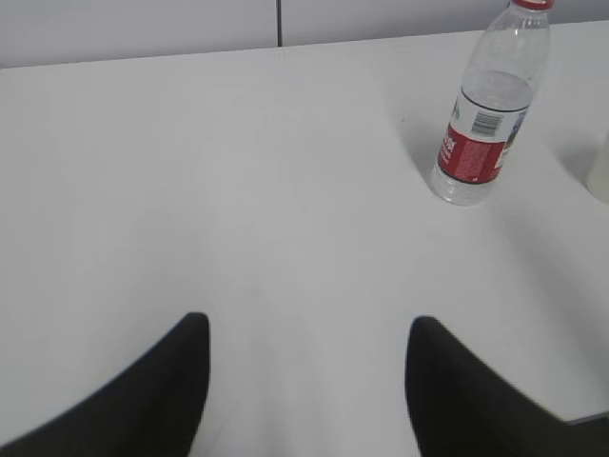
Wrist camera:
Is the gripper more to the left than the bottle at pixel column 501, row 78 is?
=> Yes.
In the wrist image, what vertical offset does the bottle at pixel column 501, row 78 have from the end effector's pointing axis (cm)? Positive means down.
=> -4.6
Along the gripper's pointing direction, would the bottle at pixel column 501, row 78 lie beyond a 16 cm advance?
=> Yes.
